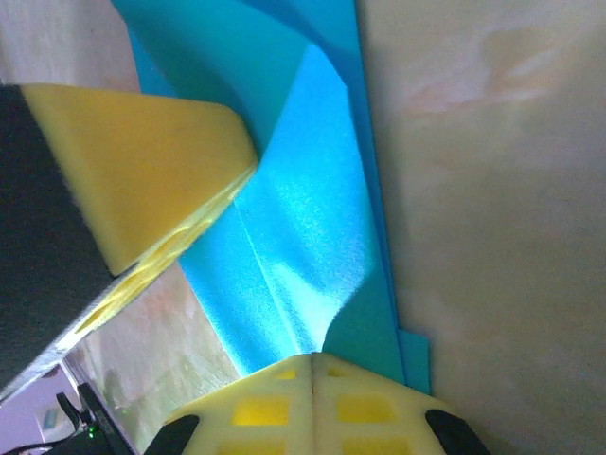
1. From the camera, how far is the spot at (454, 278) (cm)? Return JSON.
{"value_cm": 6.2}
2. From the camera, how far is the spot at (113, 245) (cm)? Return JSON.
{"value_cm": 6.3}
3. From the camera, how far is the spot at (482, 343) (cm)? Return JSON.
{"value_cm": 6.1}
4. From the camera, how far is the spot at (393, 337) (cm)? Return JSON.
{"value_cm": 7.2}
5. From the camera, how far is the spot at (82, 112) (cm)? Return JSON.
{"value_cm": 6.3}
